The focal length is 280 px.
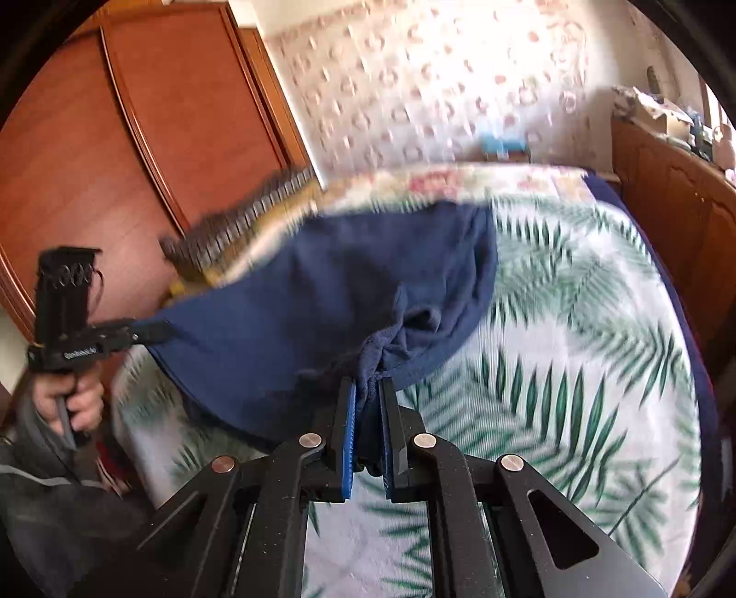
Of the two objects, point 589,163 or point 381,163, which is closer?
point 589,163

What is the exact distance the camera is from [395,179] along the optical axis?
1337 millimetres

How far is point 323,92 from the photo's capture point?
167.1 cm

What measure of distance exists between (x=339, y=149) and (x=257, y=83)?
1.05 m

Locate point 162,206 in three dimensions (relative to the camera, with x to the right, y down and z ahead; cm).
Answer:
(-74.7, -39.7, 81.0)

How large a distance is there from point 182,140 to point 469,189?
3.913 ft

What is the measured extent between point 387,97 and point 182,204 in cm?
154.6

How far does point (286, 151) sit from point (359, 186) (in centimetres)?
46.1

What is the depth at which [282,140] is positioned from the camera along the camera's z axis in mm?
1291

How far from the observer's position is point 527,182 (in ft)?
3.33

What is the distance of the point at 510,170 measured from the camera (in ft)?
3.75

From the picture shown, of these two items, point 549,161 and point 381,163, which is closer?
point 549,161

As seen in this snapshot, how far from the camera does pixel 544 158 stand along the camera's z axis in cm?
144.7

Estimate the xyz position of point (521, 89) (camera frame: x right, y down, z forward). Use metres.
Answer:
(0.980, -1.416, 1.190)

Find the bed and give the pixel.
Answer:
[575, 368]

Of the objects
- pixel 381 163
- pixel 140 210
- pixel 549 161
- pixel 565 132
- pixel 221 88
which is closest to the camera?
pixel 140 210

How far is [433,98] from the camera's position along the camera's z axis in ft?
4.86

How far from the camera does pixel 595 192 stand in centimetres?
84.8
